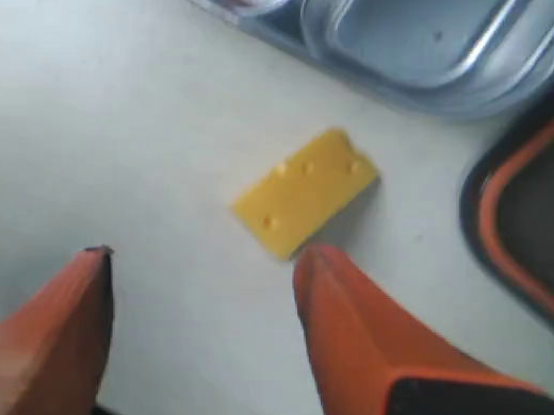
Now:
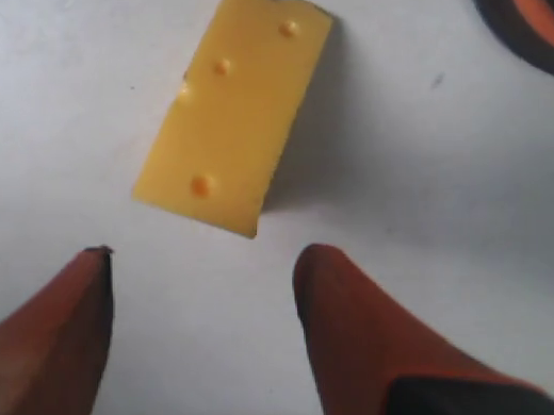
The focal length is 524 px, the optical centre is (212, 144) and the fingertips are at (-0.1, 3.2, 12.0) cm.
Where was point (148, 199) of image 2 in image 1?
[236, 214]
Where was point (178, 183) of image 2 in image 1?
[257, 214]
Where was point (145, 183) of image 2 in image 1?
[239, 205]
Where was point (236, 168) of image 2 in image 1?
[290, 223]
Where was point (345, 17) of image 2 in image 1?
[384, 179]
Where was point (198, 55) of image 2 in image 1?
[298, 154]
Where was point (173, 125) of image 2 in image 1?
[267, 182]
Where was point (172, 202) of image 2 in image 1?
[248, 222]
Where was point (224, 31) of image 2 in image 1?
[317, 149]
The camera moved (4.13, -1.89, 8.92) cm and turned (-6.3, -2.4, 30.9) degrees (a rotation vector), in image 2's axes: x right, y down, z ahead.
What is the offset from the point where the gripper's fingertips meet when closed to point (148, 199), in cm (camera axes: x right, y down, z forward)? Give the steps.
In image 1: (236, 214)
Lens distortion: small
Without the rotation = (236, 214) rotated by (6.3, 2.4, -30.9) degrees = (274, 131)
Shift in x = 274 - 148 = 126 px
Pixels from centre = 274 - 212 = 62 px
Depth = (focal length * move right - pixels from centre * move ahead) / shift = (524 * 4.13 - 62 * 8.92) / 126 = (2164.12 - 553.04) / 126 = 1611.08 / 126 = 12.8 cm
Right of the camera = (x - centre x) * depth / focal length = (148 - 212) * 12.8 / 524 = -1.6 cm
Down from the camera = (y - centre y) * depth / focal length = (199 - 144) * 12.8 / 524 = 1.3 cm
From the fingertips = (right, down, depth) - fingertips = (-1.6, 1.3, 12.8) - (-0.1, 3.2, 12.0) = (-1.5, -1.9, 0.8) cm
If I closed now, would that point be between the fingertips? maybe
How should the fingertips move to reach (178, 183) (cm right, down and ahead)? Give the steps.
In image 1: (257, 214)
Lens distortion: small
Without the rotation = (257, 214) rotated by (6.3, 2.4, -30.9) degrees = (292, 120)
Shift in x = 292 - 178 = 114 px
Pixels from centre = 292 - 212 = 80 px
Depth = (focal length * move right - pixels from centre * move ahead) / shift = (524 * 4.13 - 80 * 8.92) / 114 = (2164.12 - 713.6) / 114 = 1450.52 / 114 = 12.7 cm
Right of the camera = (x - centre x) * depth / focal length = (178 - 212) * 12.7 / 524 = -0.8 cm
Down from the camera = (y - centre y) * depth / focal length = (183 - 144) * 12.7 / 524 = 0.9 cm
From the fingertips = (right, down, depth) - fingertips = (-0.8, 0.9, 12.7) - (-0.1, 3.2, 12.0) = (-0.7, -2.3, 0.7) cm
If I closed now, would that point be between the fingertips? no
